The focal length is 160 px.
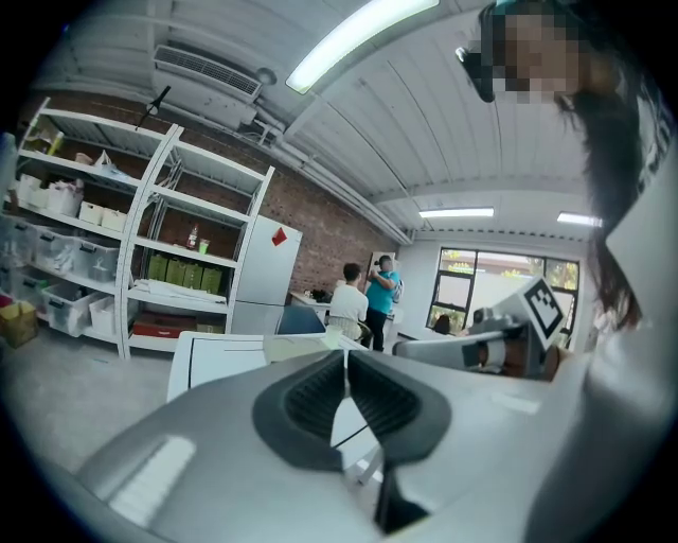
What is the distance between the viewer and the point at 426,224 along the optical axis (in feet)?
12.263

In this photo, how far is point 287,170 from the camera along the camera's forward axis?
211.0cm

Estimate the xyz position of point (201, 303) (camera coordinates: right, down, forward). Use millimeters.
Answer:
(-1232, 292, 1123)

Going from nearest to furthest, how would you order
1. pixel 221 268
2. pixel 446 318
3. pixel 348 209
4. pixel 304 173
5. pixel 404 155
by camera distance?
pixel 221 268
pixel 404 155
pixel 304 173
pixel 348 209
pixel 446 318

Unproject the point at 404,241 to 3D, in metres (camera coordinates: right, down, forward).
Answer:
(1.698, -0.808, 4.170)

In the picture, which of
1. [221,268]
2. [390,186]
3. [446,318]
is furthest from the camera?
[446,318]

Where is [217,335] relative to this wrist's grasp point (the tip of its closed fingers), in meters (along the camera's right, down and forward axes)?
(-0.493, 0.200, 0.395)

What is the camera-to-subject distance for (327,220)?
8.952 ft

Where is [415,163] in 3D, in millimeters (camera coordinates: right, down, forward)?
(1063, -1545, 1935)

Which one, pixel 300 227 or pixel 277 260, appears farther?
pixel 300 227

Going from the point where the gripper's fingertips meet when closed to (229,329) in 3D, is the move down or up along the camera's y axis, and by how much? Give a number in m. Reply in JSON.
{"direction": "down", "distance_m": 0.498}

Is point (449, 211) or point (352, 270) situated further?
point (449, 211)

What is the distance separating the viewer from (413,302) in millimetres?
4132

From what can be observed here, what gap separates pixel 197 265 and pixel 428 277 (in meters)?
4.647

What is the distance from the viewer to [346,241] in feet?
10.145

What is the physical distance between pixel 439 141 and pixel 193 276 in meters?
3.060

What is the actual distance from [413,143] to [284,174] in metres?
1.832

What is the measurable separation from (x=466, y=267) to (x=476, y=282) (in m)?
0.447

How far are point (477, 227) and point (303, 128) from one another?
4004 millimetres

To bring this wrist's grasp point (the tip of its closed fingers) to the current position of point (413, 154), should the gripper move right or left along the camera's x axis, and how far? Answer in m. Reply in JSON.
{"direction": "right", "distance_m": 0.960}

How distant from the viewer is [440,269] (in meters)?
3.931

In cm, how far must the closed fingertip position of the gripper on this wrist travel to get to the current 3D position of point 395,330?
451.8

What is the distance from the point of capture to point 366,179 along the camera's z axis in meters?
2.637

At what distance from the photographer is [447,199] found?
2.495m

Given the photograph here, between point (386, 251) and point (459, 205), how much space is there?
205.3 cm

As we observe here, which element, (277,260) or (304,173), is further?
(304,173)

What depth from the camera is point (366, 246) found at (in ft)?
11.481
